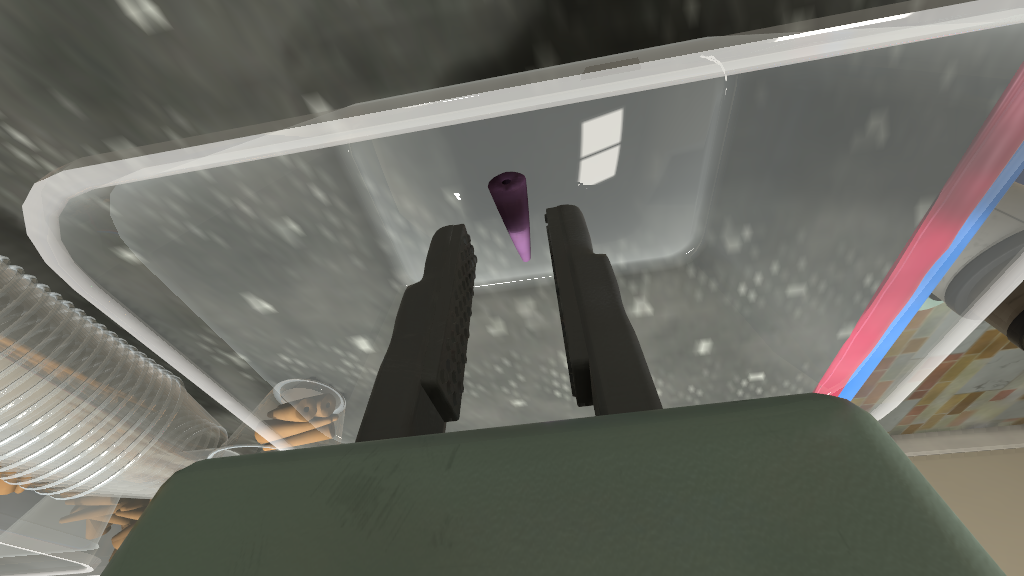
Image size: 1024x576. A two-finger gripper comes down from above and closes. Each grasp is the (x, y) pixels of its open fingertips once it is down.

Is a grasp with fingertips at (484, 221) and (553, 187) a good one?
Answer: Yes

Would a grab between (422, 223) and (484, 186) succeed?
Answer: No

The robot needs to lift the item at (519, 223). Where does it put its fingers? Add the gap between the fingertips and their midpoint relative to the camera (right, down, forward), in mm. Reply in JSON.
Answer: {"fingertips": [[480, 228], [563, 200]], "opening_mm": 35, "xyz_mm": [4, -29, 144]}

